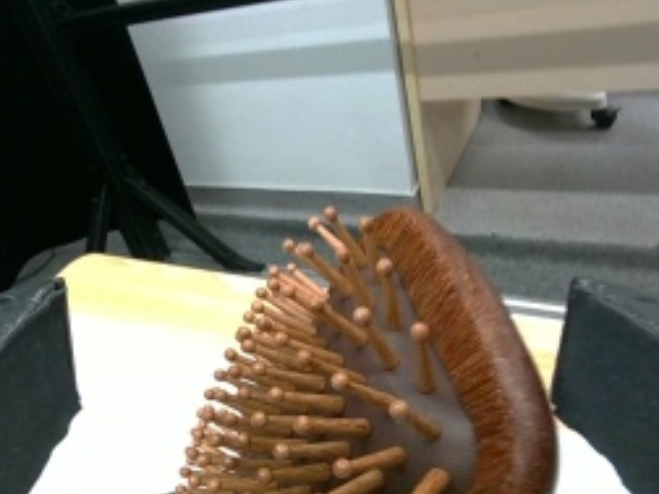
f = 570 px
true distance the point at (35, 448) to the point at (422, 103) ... 55 inches
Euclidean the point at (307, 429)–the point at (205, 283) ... 17 inches
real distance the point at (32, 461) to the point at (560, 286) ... 52 inches
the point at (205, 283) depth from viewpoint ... 20 inches
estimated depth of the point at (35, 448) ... 3 inches
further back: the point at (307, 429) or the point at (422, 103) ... the point at (422, 103)
